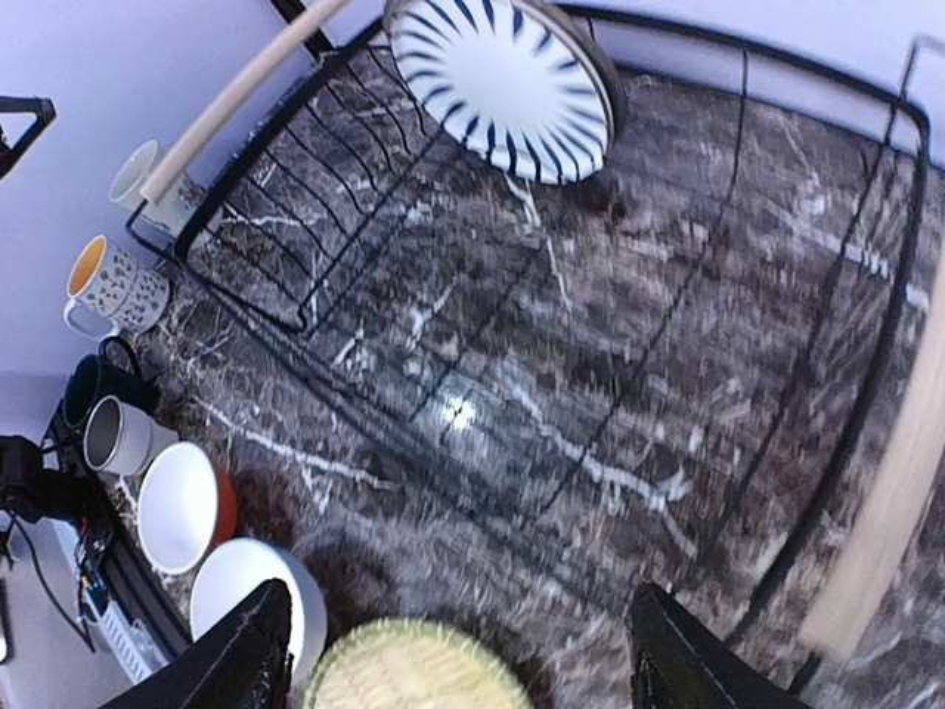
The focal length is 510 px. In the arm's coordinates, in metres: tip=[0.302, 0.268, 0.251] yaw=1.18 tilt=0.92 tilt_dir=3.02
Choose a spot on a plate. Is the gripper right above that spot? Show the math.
Plate: pixel (507, 74)
Going straight down, the gripper lands at: (588, 579)
Error right in the image ≈ -0.005 m
Error up in the image ≈ 0.343 m
Image right, in the arm's axes = (cos(yaw), sin(yaw)) = (cos(1.18), sin(1.18)) = (0.381, 0.925)
Image up, in the arm's axes = (-sin(yaw), cos(yaw)) = (-0.925, 0.381)
Move = error right × image right + error up × image up = -0.005 × (0.381, 0.925) + 0.343 × (-0.925, 0.381) = (-0.319, 0.126) m
Goal = tip + move = (0.302, 0.268) + (-0.319, 0.126) = (-0.017, 0.394) m
Length of the move = √((-0.319)² + 0.126²) = 0.343 m
Lined up (within 0.02 m)? 0.343 ≥ 0.02, so no
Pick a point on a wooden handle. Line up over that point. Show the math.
Wooden handle: pixel (234, 92)
Going straight down, the gripper lands at: (588, 579)
Error right in the image ≈ -0.193 m
Error up in the image ≈ 0.323 m
Image right, in the arm's axes = (cos(yaw), sin(yaw)) = (cos(1.18), sin(1.18)) = (0.381, 0.925)
Image up, in the arm's axes = (-sin(yaw), cos(yaw)) = (-0.925, 0.381)
Move = error right × image right + error up × image up = -0.193 × (0.381, 0.925) + 0.323 × (-0.925, 0.381) = (-0.372, -0.055) m
Goal = tip + move = (0.302, 0.268) + (-0.372, -0.055) = (-0.070, 0.213) m
Length of the move = √((-0.372)² + (-0.055)²) = 0.376 m
Lined up before the move (within 0.02 m)? 0.376 ≥ 0.02, so no
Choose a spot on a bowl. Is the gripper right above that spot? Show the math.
Bowl: pixel (188, 498)
Going straight down, the gripper lands at: (588, 579)
Error right in the image ≈ -0.341 m
Error up in the image ≈ 0.059 m
Image right, in the arm's axes = (cos(yaw), sin(yaw)) = (cos(1.18), sin(1.18)) = (0.381, 0.925)
Image up, in the arm's axes = (-sin(yaw), cos(yaw)) = (-0.925, 0.381)
Move = error right × image right + error up × image up = -0.341 × (0.381, 0.925) + 0.059 × (-0.925, 0.381) = (-0.184, -0.293) m
Goal = tip + move = (0.302, 0.268) + (-0.184, -0.293) = (0.118, -0.025) m
Length of the move = √((-0.184)² + (-0.293)²) = 0.346 m
Lined up (within 0.02 m)? 0.346 ≥ 0.02, so no
